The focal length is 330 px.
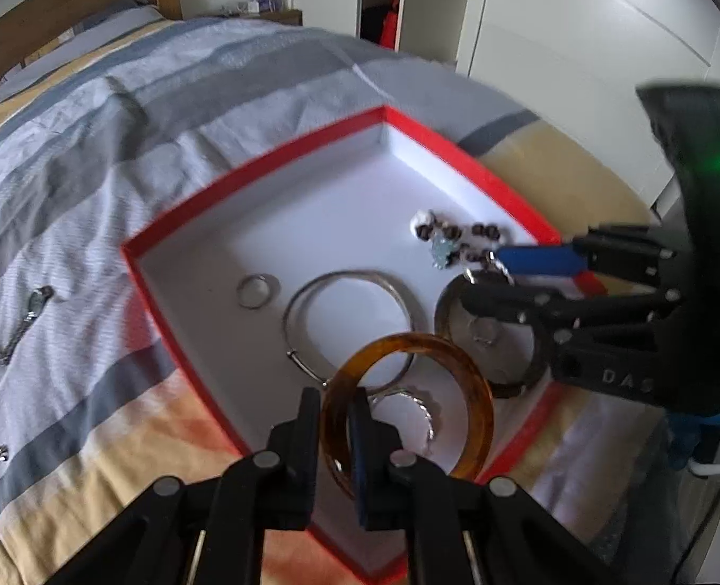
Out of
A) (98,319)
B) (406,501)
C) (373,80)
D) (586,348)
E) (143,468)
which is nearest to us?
(406,501)

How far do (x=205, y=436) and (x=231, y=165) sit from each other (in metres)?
0.196

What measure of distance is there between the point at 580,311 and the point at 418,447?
98 mm

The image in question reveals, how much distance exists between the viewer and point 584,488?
0.430 ft

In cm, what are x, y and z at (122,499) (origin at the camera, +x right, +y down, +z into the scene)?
(-12.0, 10.5, 10.7)

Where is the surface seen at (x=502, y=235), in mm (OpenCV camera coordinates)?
(99, -41, 210)

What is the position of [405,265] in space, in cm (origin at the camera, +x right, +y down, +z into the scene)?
(2.7, -1.6, 19.4)

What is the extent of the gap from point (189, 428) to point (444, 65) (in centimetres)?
156.3

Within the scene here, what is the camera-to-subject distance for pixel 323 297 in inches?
7.05

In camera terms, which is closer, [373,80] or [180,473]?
[180,473]

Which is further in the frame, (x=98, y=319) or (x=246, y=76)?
(x=246, y=76)

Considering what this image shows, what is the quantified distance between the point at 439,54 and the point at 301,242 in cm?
152.6

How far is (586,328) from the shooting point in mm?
97

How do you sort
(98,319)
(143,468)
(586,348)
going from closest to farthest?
(586,348), (143,468), (98,319)

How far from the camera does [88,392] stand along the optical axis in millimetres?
130

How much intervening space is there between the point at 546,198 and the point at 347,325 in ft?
0.683

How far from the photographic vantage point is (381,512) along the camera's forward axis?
6.2 centimetres

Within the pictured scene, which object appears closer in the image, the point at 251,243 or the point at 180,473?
the point at 180,473

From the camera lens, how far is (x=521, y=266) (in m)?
0.175

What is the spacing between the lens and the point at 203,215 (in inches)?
6.79

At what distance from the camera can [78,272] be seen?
0.169 m

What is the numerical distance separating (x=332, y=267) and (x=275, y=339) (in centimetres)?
5.4

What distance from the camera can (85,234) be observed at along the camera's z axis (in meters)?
0.184
